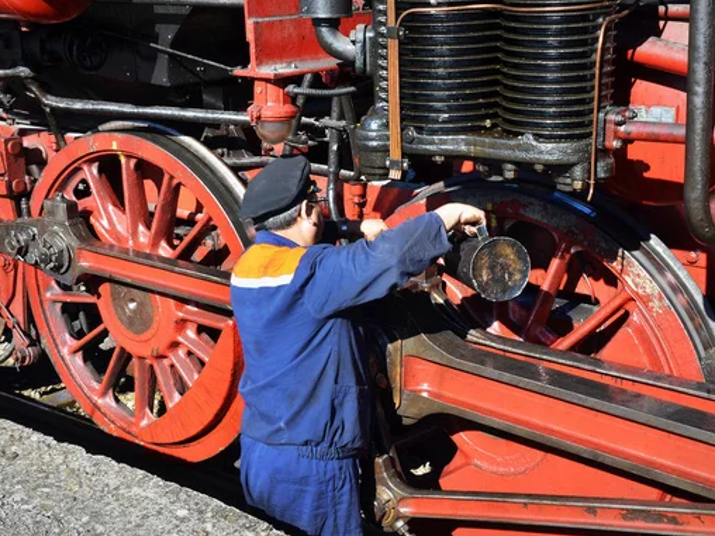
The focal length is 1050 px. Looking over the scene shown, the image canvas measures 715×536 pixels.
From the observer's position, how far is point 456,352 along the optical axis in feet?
10.1

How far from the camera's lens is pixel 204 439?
13.2ft

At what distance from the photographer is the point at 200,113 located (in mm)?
3727

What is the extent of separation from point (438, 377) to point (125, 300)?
5.16 ft

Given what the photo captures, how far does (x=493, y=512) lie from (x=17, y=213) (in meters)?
2.56

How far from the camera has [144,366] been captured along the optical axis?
423cm

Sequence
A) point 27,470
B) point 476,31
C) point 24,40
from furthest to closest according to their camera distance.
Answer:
point 24,40, point 27,470, point 476,31

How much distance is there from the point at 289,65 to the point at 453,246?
901 millimetres

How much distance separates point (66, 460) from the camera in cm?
319

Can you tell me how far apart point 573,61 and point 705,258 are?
0.99 meters

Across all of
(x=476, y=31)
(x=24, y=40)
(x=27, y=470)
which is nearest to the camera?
(x=476, y=31)

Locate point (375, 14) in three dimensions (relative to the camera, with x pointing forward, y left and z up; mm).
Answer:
(2793, -47, 673)

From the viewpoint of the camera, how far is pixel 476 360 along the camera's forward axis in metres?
3.05

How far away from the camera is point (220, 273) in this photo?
12.0 feet

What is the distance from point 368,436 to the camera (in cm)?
318

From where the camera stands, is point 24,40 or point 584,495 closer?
point 584,495

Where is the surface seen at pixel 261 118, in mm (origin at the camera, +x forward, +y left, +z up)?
(3403, 311, 482)

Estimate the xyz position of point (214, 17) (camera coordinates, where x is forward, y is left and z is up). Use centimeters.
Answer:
(394, 53, 94)

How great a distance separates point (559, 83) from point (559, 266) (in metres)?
0.87

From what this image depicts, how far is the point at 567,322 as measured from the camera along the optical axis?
350 cm

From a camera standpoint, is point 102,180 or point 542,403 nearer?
point 542,403

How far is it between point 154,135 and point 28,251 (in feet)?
2.58

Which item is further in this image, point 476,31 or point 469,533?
point 469,533
